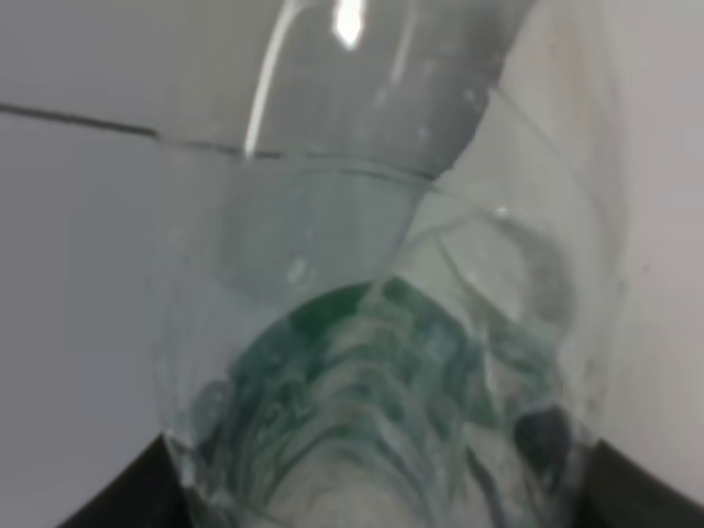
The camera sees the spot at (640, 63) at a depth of 8.1 in.
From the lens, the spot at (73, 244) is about 11.3 in away.
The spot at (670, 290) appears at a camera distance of 7.3 in.
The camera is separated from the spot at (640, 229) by 7.8 in.
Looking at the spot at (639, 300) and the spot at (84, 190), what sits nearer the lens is the spot at (639, 300).
